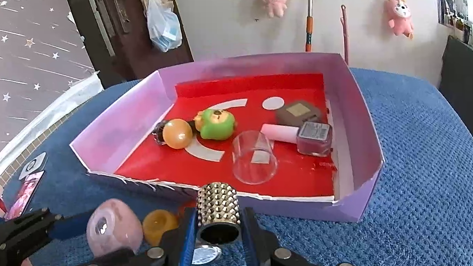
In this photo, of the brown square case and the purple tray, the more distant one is the brown square case.
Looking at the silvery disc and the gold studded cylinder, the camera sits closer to the gold studded cylinder.
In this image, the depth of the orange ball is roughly 261 millimeters.
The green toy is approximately 50 millimeters in width.
